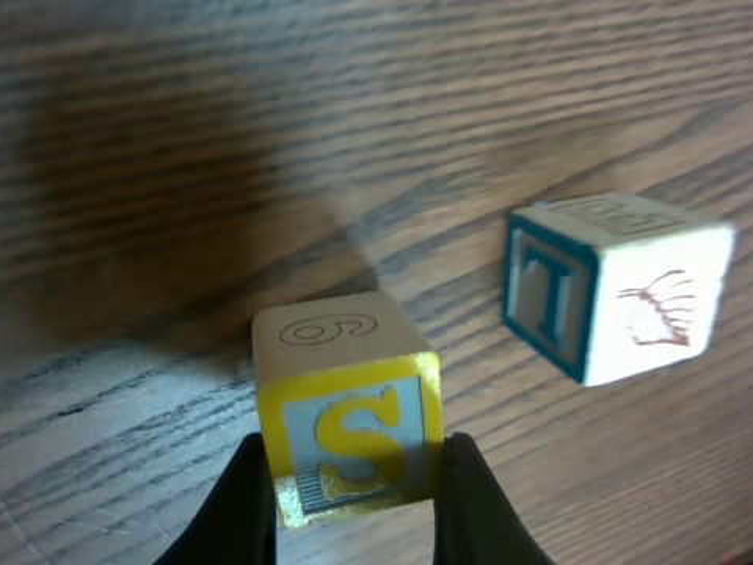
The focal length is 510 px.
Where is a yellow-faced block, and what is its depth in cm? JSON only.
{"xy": [349, 374], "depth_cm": 7.9}
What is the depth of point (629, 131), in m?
0.116
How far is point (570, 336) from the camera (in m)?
0.100
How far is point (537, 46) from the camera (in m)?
0.101
